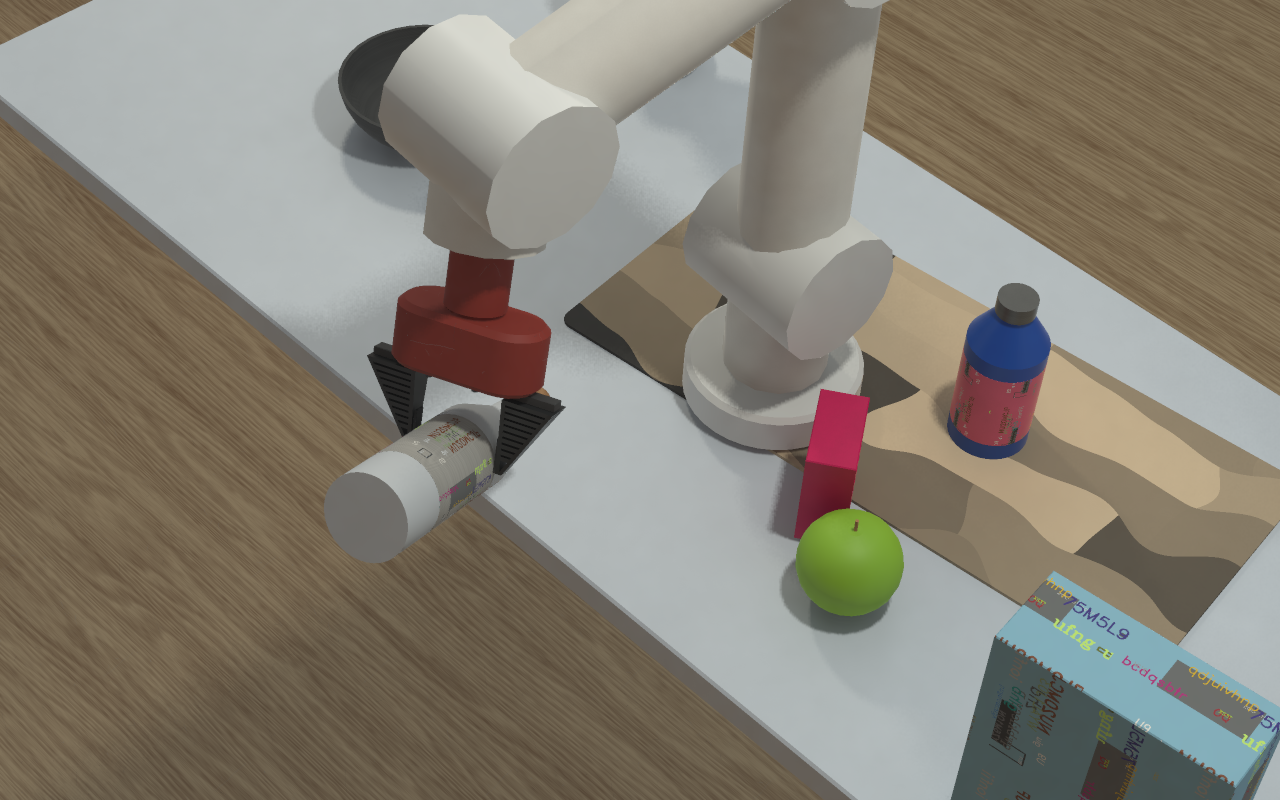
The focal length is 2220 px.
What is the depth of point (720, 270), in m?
1.58
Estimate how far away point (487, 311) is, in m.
1.41
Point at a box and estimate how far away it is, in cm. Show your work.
Location: (831, 456)
Edges: (822, 515), (844, 393)
Size in pixels = √((844 - 822)² + (515 - 393)²) = 124 px
True size ≈ 8.8 cm
Depth = focal length × true size / size in pixels = 2220 × 8.8 / 124 = 157.5 cm
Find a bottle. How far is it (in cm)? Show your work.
Location: (415, 483)
Edges: (398, 440), (448, 517)
Size in pixels = √((448 - 398)² + (517 - 440)²) = 92 px
True size ≈ 5.8 cm
Depth = focal length × true size / size in pixels = 2220 × 5.8 / 92 = 140.0 cm
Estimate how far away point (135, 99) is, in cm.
189.9
